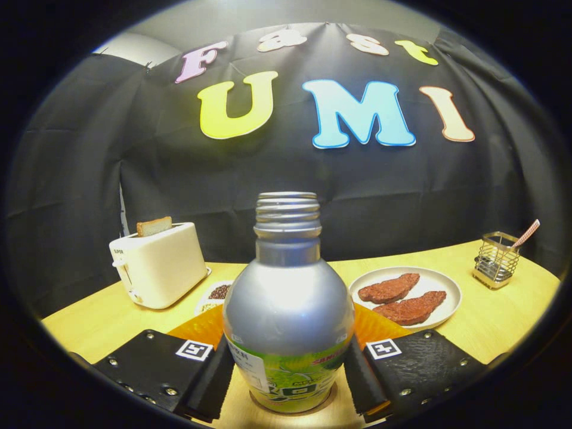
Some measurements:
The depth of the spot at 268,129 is 55 cm.
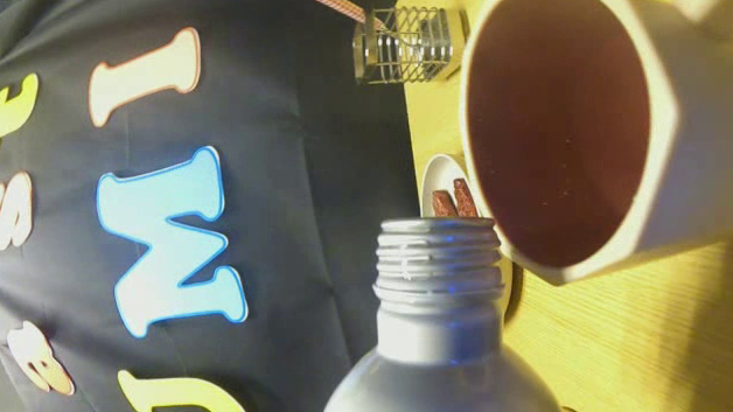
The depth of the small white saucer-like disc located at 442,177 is 48 cm.
